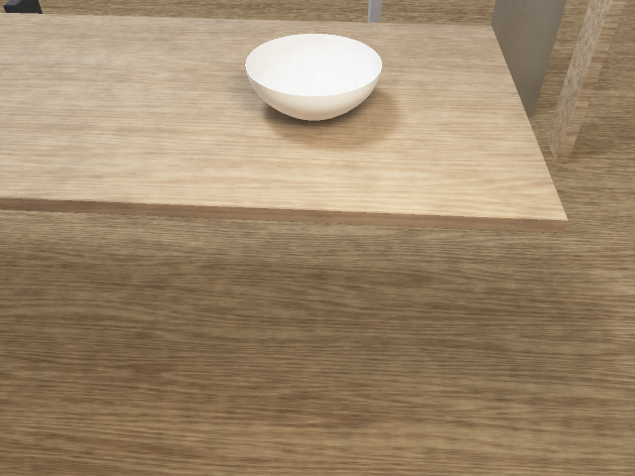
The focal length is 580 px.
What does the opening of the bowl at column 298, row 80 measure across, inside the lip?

25.0 centimeters

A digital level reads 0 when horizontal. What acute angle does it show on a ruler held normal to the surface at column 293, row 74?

49°

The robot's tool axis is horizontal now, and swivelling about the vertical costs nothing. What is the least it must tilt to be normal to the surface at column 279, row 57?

28°

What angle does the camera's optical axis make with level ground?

43°

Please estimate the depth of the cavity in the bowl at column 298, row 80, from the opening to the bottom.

9.3 centimeters

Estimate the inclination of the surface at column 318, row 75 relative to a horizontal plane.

39°

